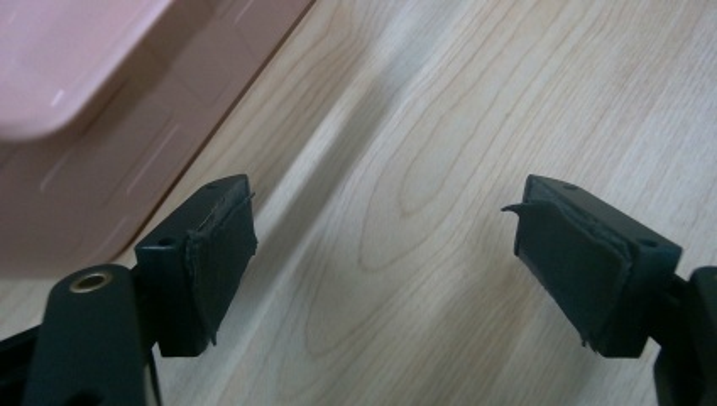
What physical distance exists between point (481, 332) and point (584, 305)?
0.037 meters

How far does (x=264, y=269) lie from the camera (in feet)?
0.395

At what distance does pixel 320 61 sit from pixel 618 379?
13.8 cm

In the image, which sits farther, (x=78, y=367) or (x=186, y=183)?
(x=186, y=183)

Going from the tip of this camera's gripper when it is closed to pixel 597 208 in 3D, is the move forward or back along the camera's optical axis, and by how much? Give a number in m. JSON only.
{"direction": "back", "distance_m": 0.036}

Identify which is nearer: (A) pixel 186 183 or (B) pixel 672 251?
(B) pixel 672 251

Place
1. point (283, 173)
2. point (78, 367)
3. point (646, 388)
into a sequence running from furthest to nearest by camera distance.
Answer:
point (283, 173)
point (646, 388)
point (78, 367)

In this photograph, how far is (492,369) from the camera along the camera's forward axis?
0.103m

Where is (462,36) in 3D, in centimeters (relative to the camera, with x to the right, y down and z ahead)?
(3.8, -6.0, 13.2)

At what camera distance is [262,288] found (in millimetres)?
119

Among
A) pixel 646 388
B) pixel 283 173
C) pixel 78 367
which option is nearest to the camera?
pixel 78 367

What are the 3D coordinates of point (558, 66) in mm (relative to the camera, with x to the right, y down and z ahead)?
(68, -46, 124)

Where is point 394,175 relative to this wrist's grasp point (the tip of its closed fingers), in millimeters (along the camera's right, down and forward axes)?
(2, -11, 11)

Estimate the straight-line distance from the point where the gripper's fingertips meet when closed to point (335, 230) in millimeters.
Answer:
21

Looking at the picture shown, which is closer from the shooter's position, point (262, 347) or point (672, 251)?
point (672, 251)

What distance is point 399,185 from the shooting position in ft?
0.398

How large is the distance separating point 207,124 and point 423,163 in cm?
7.6

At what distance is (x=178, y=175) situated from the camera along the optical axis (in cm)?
12.9

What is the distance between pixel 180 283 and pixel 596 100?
132 millimetres

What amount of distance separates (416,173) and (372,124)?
0.024m

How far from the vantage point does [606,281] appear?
0.225 ft

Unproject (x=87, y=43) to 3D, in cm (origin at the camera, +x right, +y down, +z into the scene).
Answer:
(-12.5, -7.4, 16.7)

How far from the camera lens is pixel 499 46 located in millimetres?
129

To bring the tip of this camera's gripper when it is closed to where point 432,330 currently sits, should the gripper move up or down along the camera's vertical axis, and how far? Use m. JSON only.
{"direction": "down", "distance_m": 0.036}

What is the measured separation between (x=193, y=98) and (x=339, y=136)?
48 millimetres

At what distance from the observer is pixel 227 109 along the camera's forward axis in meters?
0.133

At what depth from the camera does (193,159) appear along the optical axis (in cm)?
13.5
